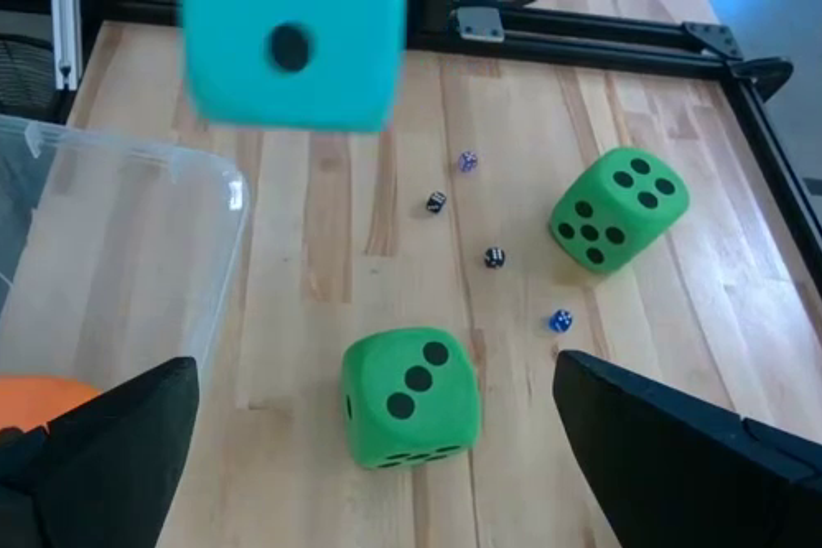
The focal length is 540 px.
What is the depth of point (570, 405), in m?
0.102
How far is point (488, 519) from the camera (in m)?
0.379
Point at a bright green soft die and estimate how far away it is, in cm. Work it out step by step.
Location: (409, 372)
Edge pixels: (345, 403), (476, 389)
Span in the image = sqrt((476 - 345)^2 + (403 - 389)^2) = 132 px
Real span ≈ 8.4 cm
Depth = focal length * real span / span in the image = 540 * 8.4 / 132 = 34.4 cm
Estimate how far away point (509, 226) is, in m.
0.504
